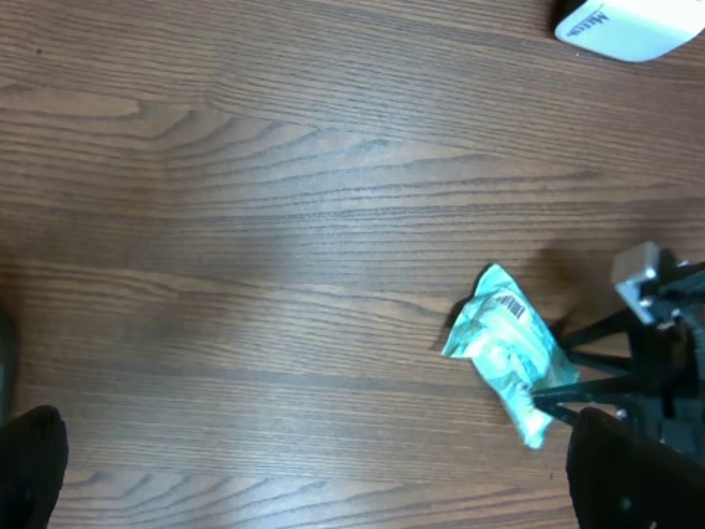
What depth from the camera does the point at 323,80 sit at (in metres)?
0.358

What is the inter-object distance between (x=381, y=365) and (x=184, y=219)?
19.5 cm

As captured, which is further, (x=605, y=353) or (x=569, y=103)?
(x=605, y=353)

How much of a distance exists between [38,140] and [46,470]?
312 mm

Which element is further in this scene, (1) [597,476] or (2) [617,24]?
(2) [617,24]

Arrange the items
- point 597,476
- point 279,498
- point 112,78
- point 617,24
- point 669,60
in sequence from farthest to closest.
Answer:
point 669,60
point 279,498
point 617,24
point 112,78
point 597,476

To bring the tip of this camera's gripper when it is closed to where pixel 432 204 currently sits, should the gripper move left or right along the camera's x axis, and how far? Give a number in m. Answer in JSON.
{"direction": "right", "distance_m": 0.072}

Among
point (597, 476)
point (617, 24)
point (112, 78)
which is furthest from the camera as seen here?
point (617, 24)

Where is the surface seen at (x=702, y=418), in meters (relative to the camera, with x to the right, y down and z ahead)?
(0.218, 0.096, 0.315)

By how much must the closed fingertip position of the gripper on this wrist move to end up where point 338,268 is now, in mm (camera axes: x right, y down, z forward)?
(-3, -31, 283)

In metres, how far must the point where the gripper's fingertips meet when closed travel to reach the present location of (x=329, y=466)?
0.331

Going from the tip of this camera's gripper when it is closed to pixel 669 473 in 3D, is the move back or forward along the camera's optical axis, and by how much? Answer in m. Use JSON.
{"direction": "back", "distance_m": 0.024}

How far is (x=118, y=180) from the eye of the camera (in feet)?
1.094

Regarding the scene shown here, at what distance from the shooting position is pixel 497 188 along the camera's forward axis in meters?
0.399

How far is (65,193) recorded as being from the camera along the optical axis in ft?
1.071

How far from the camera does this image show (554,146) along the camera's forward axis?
1.331ft

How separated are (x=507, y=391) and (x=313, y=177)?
22.9cm

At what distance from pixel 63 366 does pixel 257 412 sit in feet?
0.499

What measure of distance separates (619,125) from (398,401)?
295mm

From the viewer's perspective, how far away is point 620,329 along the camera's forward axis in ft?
1.253

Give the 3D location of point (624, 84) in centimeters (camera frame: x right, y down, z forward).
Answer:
(22.5, -14.9, 41.3)

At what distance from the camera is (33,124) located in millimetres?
316

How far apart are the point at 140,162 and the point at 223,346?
15.1 centimetres

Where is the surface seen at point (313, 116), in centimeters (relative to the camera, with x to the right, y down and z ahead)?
(-3.0, -11.1, 35.9)

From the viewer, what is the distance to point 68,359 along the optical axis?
0.341 m

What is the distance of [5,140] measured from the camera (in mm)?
313

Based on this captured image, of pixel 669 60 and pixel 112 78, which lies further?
pixel 669 60
